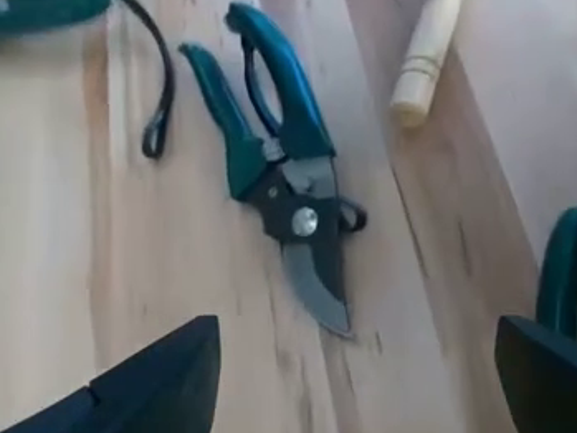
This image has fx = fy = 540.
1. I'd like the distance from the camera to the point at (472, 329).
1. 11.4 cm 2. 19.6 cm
2
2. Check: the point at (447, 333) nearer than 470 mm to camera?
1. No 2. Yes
2
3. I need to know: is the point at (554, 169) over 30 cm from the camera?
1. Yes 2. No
2
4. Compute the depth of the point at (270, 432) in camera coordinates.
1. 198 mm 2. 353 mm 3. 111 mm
1
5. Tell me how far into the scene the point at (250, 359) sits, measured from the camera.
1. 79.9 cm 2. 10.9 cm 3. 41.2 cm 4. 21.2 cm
4
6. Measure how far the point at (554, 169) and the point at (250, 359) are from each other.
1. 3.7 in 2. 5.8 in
2
